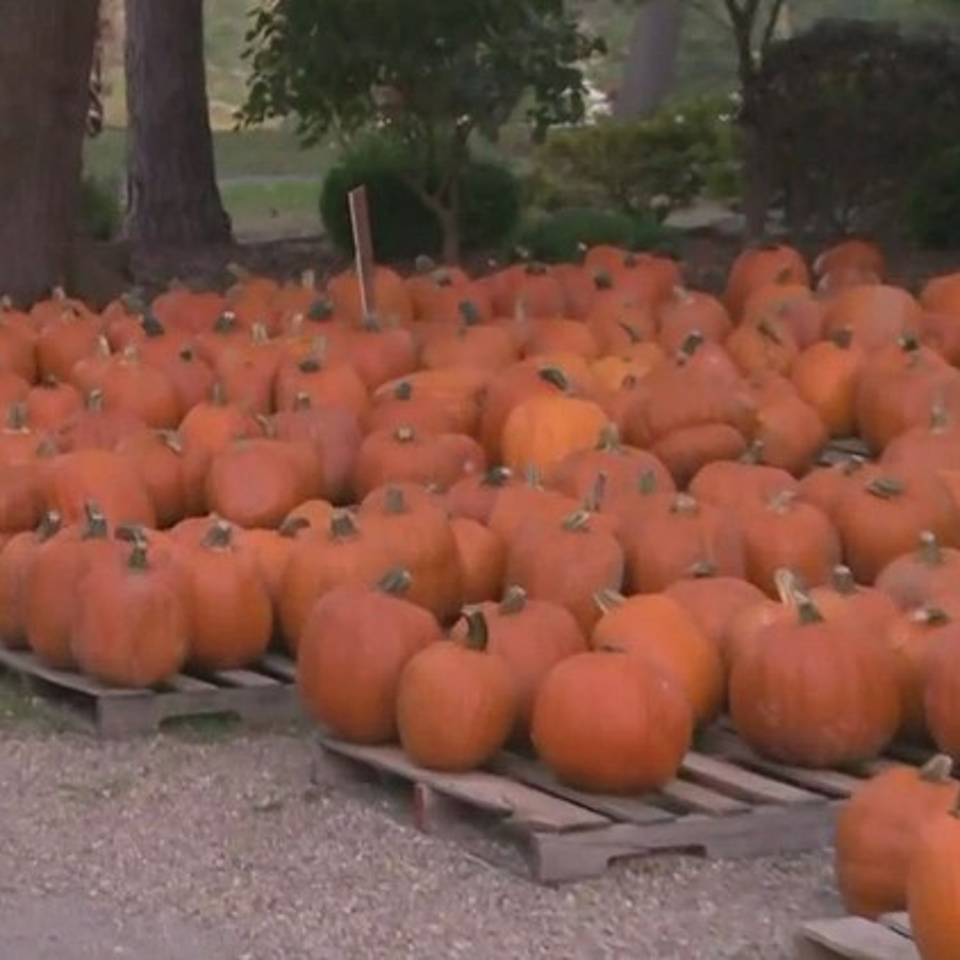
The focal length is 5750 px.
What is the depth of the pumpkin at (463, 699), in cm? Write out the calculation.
Edge pixels: (464, 609), (464, 772)
Actual span ≈ 36.4 cm
Span in pixels = 772 − 609 = 163 px
Distance = focal length × actual span ÷ span in pixels = 5750 × 36.4 ÷ 163 = 1284.0 cm
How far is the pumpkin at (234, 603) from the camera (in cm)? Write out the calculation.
Edge pixels: (222, 519), (232, 669)
Actual span ≈ 39.0 cm
Span in pixels = √((232 − 222)² + (669 − 519)²) = 150 px
Distance = focal length × actual span ÷ span in pixels = 5750 × 39.0 ÷ 150 = 1495.0 cm
